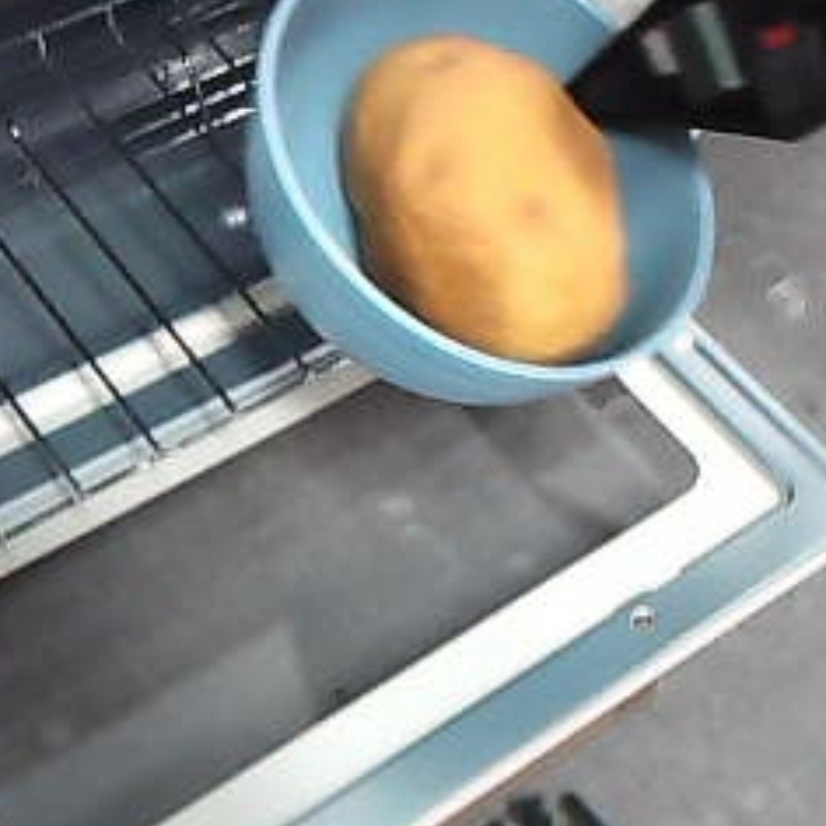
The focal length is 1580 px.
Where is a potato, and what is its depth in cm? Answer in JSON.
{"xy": [484, 183], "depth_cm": 40.9}
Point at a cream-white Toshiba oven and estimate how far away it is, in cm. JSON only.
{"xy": [54, 488], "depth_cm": 46.9}
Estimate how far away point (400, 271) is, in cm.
41.7
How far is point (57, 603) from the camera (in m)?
0.483
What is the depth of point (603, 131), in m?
0.439
